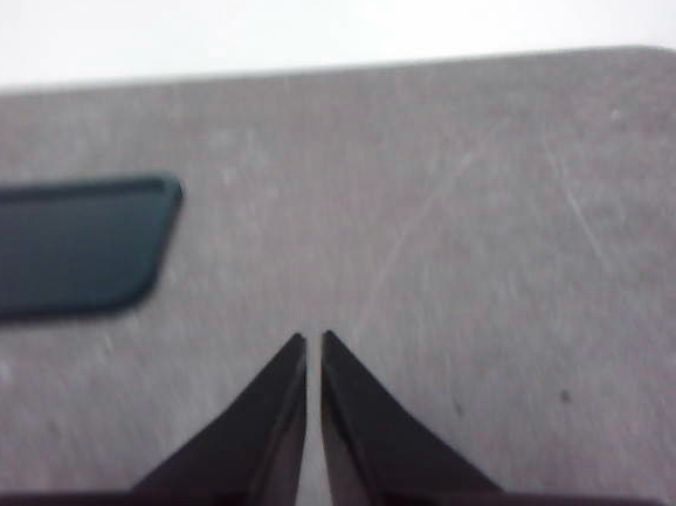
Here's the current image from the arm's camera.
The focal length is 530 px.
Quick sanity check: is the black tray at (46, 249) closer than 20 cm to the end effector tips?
No.

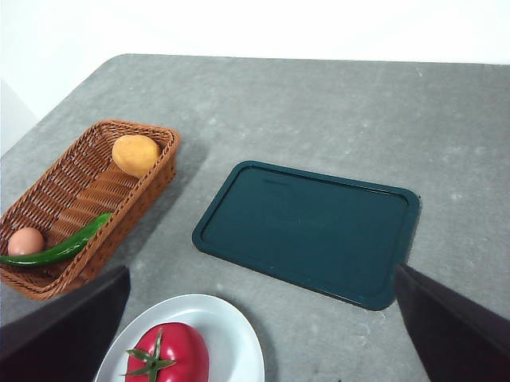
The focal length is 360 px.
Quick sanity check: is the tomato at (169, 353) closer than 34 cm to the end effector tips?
Yes.

